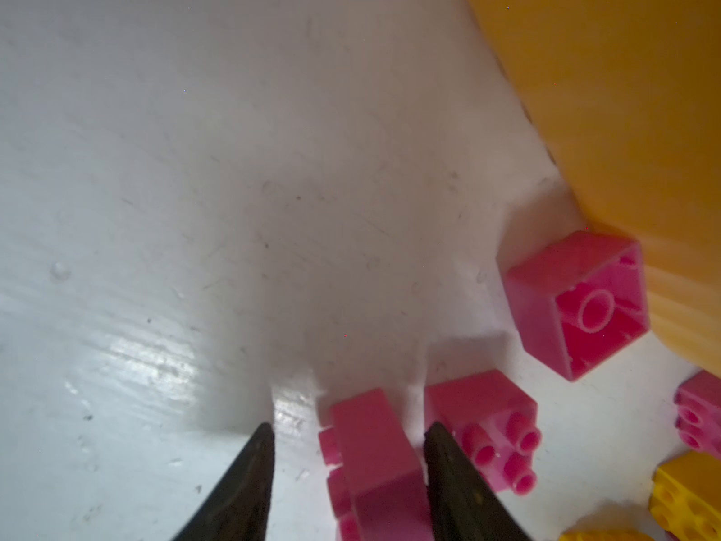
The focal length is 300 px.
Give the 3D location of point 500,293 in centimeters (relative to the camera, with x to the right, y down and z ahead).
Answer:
(5.0, 0.8, 11.2)

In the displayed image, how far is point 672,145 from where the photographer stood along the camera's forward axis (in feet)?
0.20

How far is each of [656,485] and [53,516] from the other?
0.857 ft

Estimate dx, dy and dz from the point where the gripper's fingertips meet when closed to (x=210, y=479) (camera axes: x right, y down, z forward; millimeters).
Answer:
(-45, 15, 4)

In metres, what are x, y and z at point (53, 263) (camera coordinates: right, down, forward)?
(-0.076, -0.002, 0.072)

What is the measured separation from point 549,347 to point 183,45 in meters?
0.13

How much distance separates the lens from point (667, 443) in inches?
6.54

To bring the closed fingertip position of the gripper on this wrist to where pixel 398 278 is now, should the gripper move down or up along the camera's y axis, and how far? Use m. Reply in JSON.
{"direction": "up", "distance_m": 0.047}

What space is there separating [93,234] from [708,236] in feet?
0.47

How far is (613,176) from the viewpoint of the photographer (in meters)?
0.08

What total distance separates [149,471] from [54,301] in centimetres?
5.5

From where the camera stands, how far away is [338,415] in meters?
0.10

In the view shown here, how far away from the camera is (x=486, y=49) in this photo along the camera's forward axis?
88 mm

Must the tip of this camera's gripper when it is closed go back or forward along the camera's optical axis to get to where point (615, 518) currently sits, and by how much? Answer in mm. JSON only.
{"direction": "forward", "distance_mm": 76}

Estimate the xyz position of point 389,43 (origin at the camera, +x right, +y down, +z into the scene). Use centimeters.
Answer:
(0.8, -5.7, 8.0)

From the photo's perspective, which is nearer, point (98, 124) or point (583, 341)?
point (98, 124)

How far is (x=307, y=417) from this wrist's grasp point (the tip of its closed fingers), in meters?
0.02

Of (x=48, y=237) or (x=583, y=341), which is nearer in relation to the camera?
(x=48, y=237)

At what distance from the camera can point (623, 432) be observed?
0.15 m

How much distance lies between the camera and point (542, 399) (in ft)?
0.43

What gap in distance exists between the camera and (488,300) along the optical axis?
111mm

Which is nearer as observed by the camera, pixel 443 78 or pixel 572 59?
pixel 572 59

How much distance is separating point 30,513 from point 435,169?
0.497 feet

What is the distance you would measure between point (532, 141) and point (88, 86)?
122mm

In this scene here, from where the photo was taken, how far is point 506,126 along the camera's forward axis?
0.10 m
